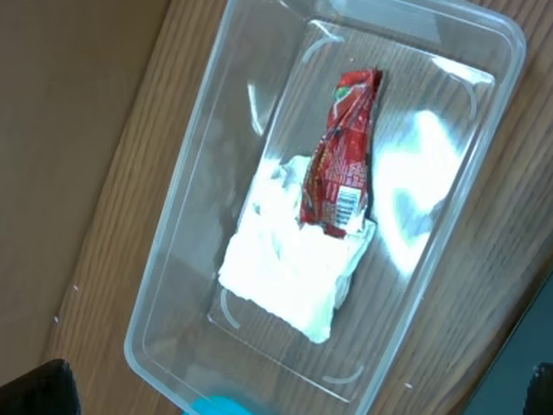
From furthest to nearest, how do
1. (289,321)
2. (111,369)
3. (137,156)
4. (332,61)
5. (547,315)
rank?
(111,369) > (137,156) > (289,321) > (332,61) > (547,315)

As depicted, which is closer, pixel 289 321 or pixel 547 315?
pixel 547 315

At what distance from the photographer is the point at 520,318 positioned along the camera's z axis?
1.097ft

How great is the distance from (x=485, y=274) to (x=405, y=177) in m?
0.10

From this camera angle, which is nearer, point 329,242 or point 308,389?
point 329,242

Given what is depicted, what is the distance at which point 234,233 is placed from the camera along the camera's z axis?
42.9cm

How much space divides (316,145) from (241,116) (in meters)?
0.07

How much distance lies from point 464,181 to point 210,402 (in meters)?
0.31

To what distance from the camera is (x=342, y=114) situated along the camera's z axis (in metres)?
0.37

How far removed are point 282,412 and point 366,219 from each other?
0.650 feet

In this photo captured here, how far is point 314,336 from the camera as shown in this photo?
402mm

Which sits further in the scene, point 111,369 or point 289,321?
point 111,369

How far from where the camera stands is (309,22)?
0.38 meters

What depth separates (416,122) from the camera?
0.36m

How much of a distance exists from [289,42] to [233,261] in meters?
0.19

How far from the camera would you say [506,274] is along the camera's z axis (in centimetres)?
33.9

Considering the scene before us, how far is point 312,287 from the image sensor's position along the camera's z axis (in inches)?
15.52

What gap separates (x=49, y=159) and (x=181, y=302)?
173 mm

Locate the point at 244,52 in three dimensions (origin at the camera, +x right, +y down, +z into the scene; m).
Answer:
(-0.022, -0.110, 0.336)

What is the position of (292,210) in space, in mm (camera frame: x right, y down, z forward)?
(14, 3, 387)

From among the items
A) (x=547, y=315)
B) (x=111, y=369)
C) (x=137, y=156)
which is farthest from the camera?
(x=111, y=369)

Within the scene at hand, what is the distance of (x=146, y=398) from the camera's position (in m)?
0.49

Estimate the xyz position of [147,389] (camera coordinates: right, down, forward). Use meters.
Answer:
(-0.134, 0.190, 0.492)
